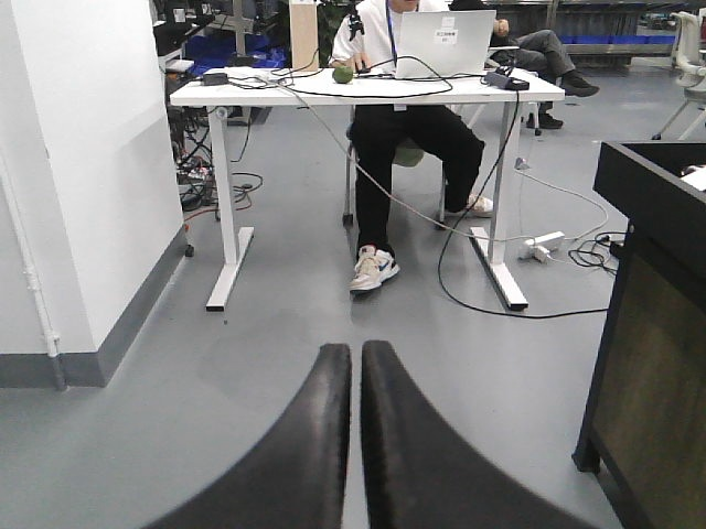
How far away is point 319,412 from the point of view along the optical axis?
3.38 inches

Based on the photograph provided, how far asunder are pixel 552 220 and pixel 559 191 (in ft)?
1.43

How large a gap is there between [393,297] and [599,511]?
0.97m

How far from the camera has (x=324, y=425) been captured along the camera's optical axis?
82mm

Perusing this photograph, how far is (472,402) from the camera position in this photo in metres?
1.45

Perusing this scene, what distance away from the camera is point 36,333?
147.7 cm

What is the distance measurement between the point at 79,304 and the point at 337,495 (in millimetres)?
1554

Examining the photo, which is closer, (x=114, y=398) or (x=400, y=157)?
(x=114, y=398)

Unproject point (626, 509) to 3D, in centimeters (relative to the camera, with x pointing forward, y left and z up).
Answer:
(113.0, -56.4, -54.0)

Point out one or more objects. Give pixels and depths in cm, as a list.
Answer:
- seated person [410,132]: 226.2 cm

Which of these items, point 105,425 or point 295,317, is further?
point 295,317

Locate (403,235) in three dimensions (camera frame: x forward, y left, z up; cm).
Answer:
(244.1, -22.6, 6.2)

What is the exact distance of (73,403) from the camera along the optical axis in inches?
57.99

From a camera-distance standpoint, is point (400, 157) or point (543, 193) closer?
point (400, 157)

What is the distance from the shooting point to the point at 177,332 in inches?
69.87

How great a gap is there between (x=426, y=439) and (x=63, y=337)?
1629mm

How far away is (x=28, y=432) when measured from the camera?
1381mm

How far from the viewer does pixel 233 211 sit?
2.07 metres
